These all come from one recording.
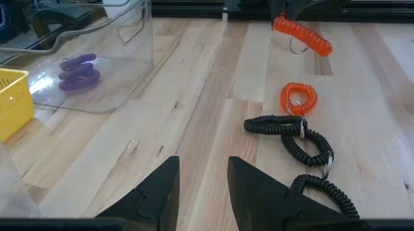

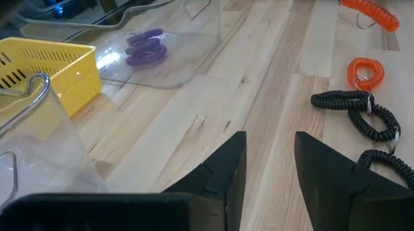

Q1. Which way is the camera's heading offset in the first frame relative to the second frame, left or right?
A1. Right

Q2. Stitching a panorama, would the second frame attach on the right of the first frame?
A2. No

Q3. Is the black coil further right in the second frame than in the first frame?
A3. Yes

